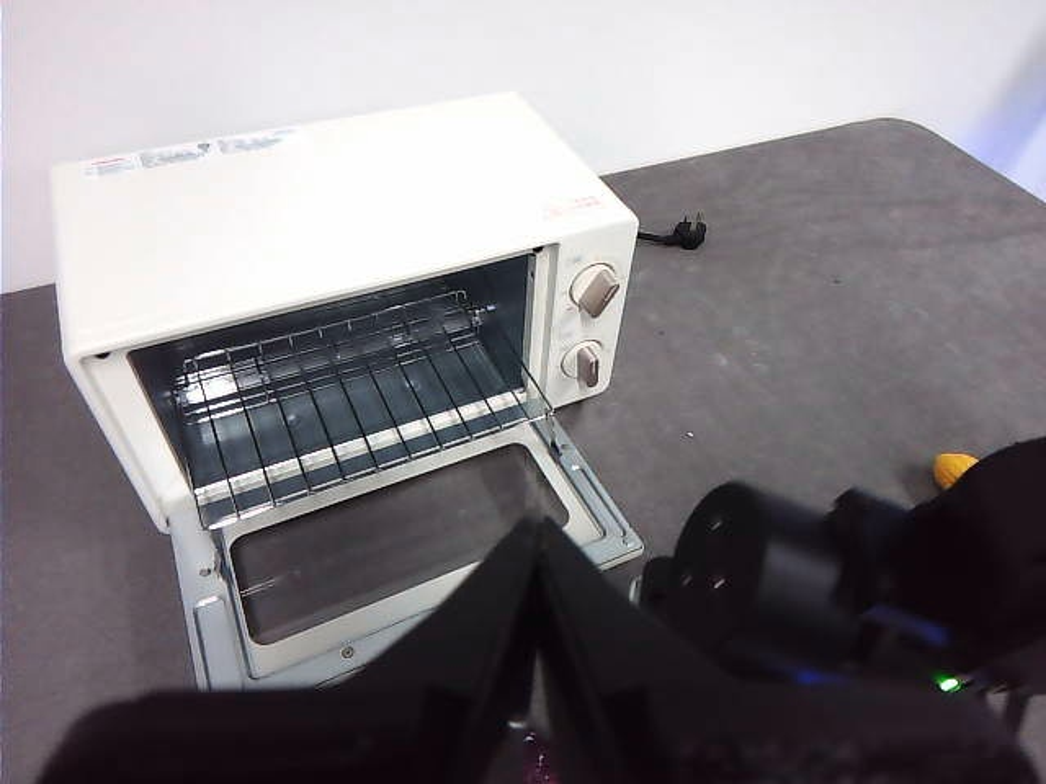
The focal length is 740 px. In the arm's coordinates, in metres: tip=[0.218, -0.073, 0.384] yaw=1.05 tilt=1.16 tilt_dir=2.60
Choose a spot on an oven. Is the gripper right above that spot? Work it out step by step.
Oven: pixel (326, 195)
Where the gripper would land: below the image
Offset right in the image ~ -0.136 m
Offset up in the image ~ 0.396 m
Image right, in the arm's axes = (cos(yaw), sin(yaw)) = (cos(1.05), sin(1.05)) = (0.498, 0.867)
Image up, in the arm's axes = (-sin(yaw), cos(yaw)) = (-0.867, 0.498)
Move = offset right * image right + offset up * image up = -0.136 * (0.498, 0.867) + 0.396 * (-0.867, 0.498) = (-0.411, 0.079) m
Goal = tip + move = (0.218, -0.073) + (-0.411, 0.079) = (-0.193, 0.006) m
Length of the move = sqrt((-0.411)**2 + 0.079**2) = 0.419 m
Lined up (within 0.02 m)? 0.419 >= 0.02, so no
